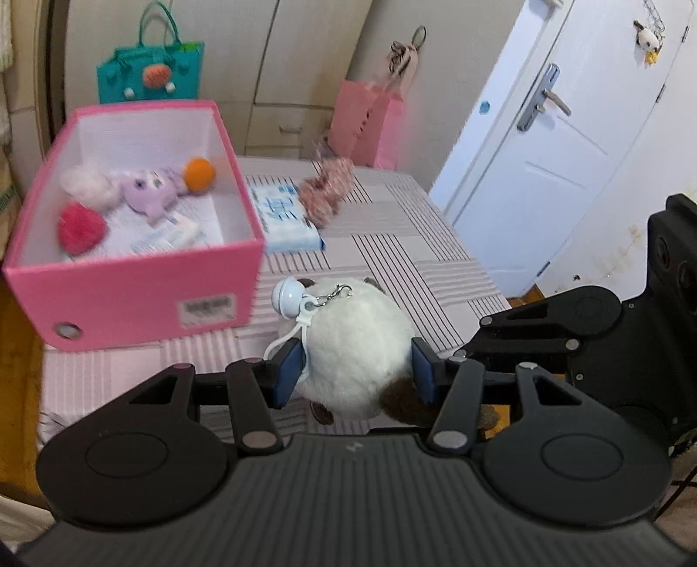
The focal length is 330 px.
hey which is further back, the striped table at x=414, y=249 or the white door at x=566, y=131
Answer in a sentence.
That's the white door.
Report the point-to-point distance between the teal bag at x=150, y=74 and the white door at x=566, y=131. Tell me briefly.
Just about 1.232 meters.
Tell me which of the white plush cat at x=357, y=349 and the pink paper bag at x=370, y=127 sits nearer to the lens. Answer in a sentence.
The closer one is the white plush cat.
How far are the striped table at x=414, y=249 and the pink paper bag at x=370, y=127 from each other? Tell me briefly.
Approximately 0.596 meters.
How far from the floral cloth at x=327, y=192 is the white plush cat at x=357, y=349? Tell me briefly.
Around 0.296 meters, point to point.
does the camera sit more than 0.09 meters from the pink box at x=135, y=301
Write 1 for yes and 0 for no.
1
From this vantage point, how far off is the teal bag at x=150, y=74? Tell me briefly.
Depth: 0.613 meters.
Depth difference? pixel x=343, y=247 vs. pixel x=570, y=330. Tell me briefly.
Approximately 0.291 meters.
